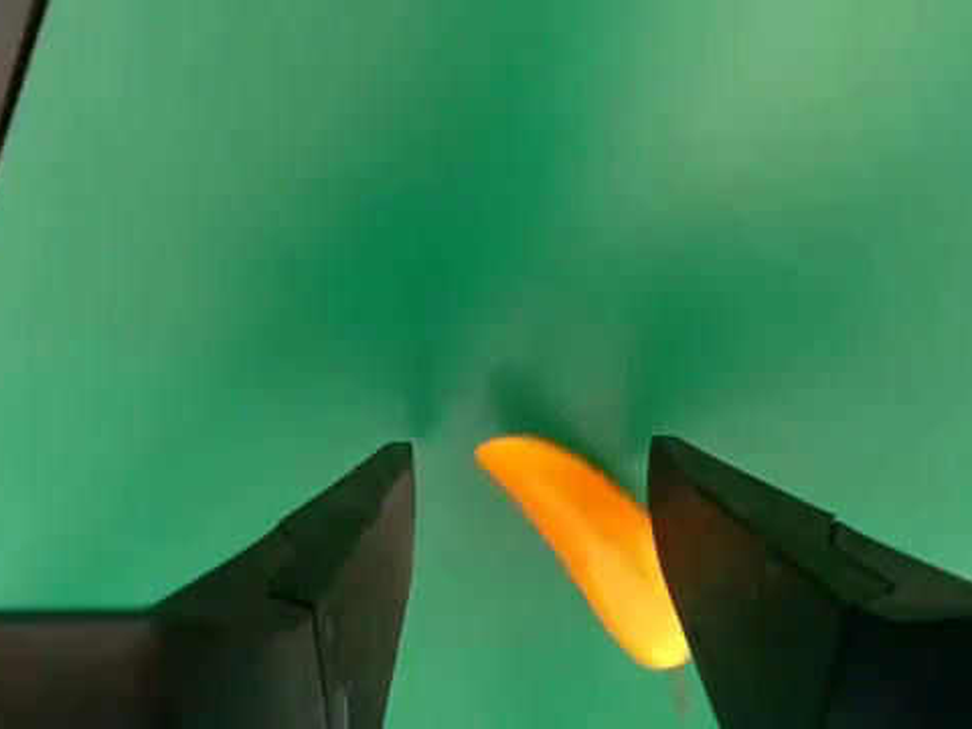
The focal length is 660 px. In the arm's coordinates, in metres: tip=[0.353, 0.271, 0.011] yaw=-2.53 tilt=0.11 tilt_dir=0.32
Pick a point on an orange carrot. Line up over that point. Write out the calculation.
Orange carrot: at (590, 547)
Going straight down, the gripper lands at: (518, 468)
Gap right in the image ≈ 0.013 m
Gap up in the image ≈ -0.011 m
Image right, in the arm's axes = (cos(yaw), sin(yaw)) = (cos(-2.53), sin(-2.53)) = (-0.819, -0.574)
Image up, in the arm's axes = (-sin(yaw), cos(yaw)) = (0.574, -0.819)
Move = gap right · image right + gap up · image up = 0.013 · (-0.819, -0.574) + (-0.011) · (0.574, -0.819) = (-0.017, 0.002) m
Target = tip + move = (0.353, 0.271) + (-0.017, 0.002) = (0.336, 0.273) m
Length of the move = √((-0.017)² + 0.002²) = 0.017 m
Already lined up (within 0.02 m)? 0.017 < 0.02, so yes
